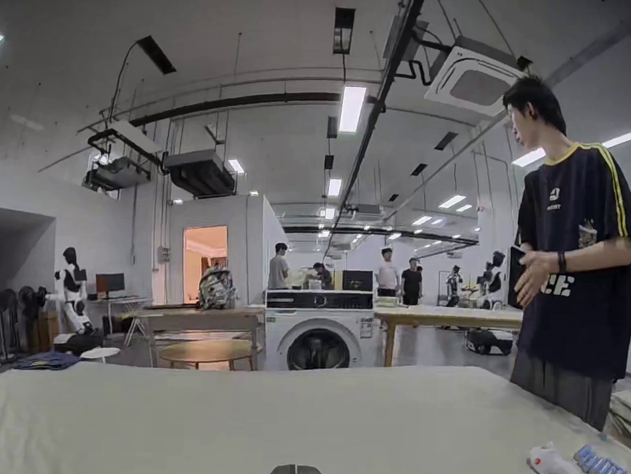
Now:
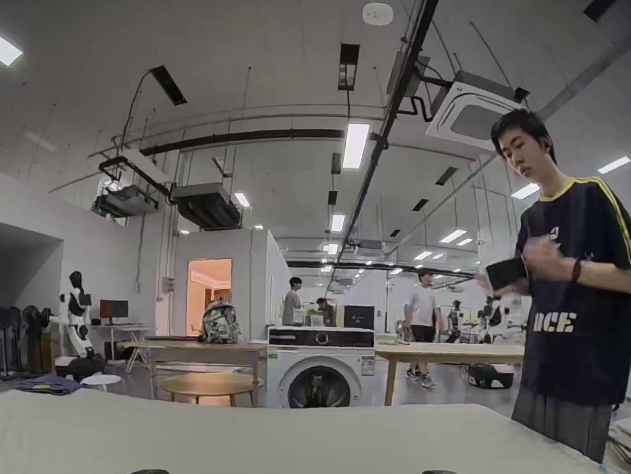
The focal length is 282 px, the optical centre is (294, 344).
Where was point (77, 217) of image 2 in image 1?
[68, 193]
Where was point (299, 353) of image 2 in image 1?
[297, 315]
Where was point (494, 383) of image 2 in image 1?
[493, 349]
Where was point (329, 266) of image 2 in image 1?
[326, 231]
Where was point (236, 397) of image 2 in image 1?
[235, 362]
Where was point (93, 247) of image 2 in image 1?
[85, 222]
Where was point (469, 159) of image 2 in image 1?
[469, 124]
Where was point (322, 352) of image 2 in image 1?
[320, 314]
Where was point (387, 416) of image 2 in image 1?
[387, 378]
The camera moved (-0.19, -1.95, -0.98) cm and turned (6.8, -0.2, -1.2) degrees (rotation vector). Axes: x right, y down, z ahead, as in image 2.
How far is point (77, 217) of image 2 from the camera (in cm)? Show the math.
Match in image 1: (68, 193)
Lens distortion: too large to triangulate
Estimated depth: about 393.1 cm
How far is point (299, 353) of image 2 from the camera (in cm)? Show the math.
Match in image 1: (297, 315)
Lens distortion: small
Without the rotation = (297, 315) rotated by (-6.8, 0.2, 1.2) degrees = (298, 349)
Shift in y = 349 - 353 = -4 px, too small to triangulate
Estimated depth: about 150.1 cm
